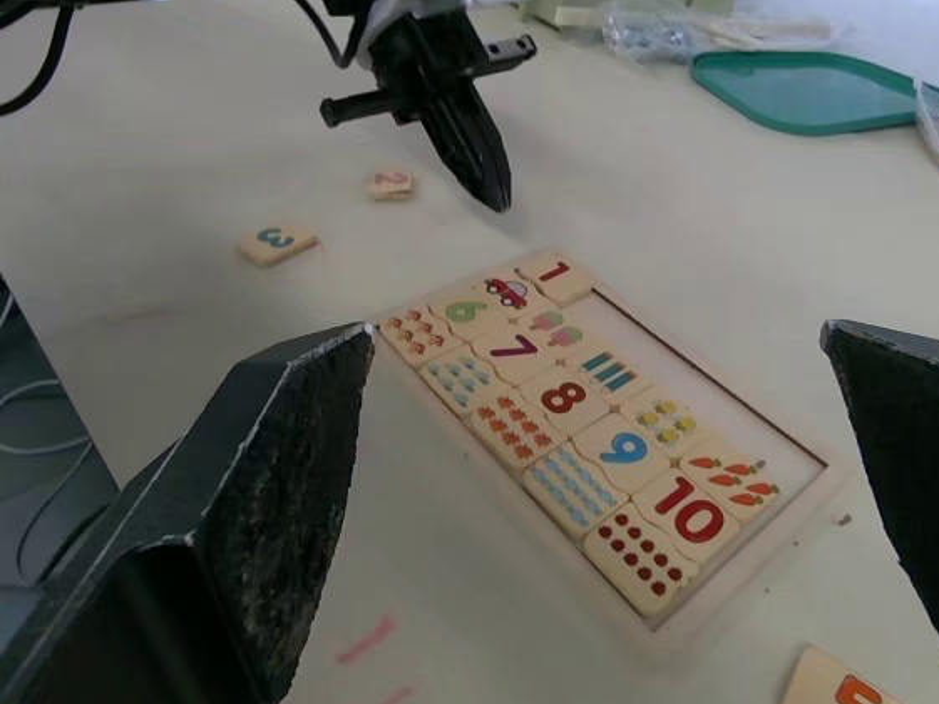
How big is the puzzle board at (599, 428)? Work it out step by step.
Real span ≈ 19.5 cm
Endpoints: (442, 291), (759, 567)
Span in pixels = √((759 - 442)² + (567 - 291)²) = 420 px
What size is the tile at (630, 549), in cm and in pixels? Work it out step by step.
Real span ≈ 3.5 cm
Endpoints: (604, 522), (673, 595)
Span in pixels = √((673 - 604)² + (595 - 522)²) = 100 px
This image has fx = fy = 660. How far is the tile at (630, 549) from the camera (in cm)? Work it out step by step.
Depth = focal length · real span / span in pixels = 660 · 3.5 / 100 = 23.1 cm
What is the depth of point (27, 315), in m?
0.310
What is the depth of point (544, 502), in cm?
25.2
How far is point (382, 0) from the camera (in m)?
0.341
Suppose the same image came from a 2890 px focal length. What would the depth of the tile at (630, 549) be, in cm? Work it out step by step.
Depth = focal length · real span / span in pixels = 2890 · 3.5 / 100 = 101.2 cm
